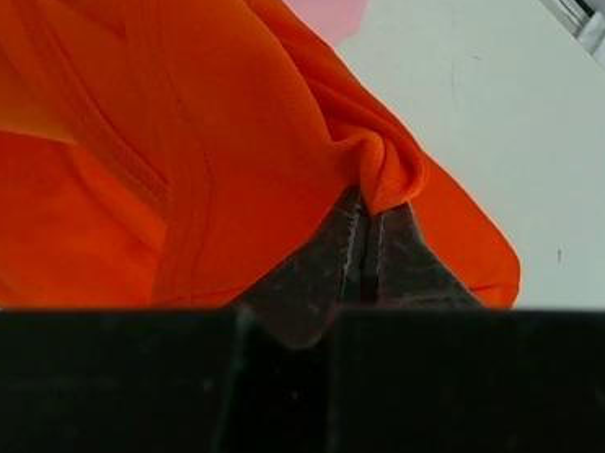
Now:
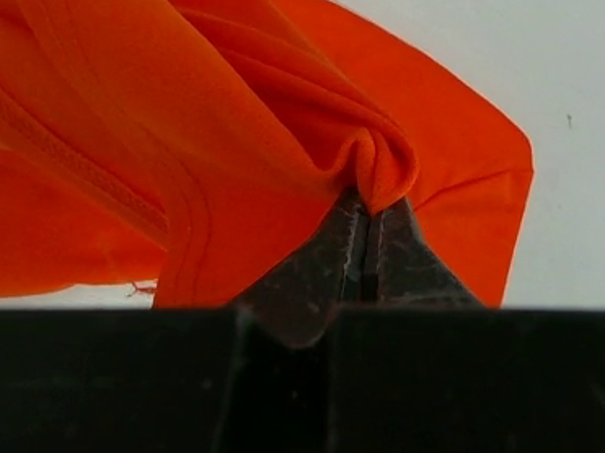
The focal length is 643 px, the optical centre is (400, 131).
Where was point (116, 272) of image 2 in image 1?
hidden
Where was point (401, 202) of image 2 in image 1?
on the gripper
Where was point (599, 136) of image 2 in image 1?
[580, 271]
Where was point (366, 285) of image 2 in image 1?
on the gripper
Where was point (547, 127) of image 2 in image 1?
[541, 258]
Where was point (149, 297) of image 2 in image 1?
hidden
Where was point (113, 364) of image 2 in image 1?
on the gripper
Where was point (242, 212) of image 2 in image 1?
moved
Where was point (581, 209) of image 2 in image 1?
hidden
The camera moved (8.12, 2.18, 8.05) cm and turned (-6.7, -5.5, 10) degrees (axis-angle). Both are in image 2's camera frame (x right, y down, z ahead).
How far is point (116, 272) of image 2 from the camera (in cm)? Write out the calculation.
In image 1: hidden, so can't triangulate
Estimated depth ≈ 35.1 cm
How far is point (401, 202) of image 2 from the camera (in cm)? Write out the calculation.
In image 1: it moves with the camera, so can't triangulate
Estimated depth ≈ 13.4 cm
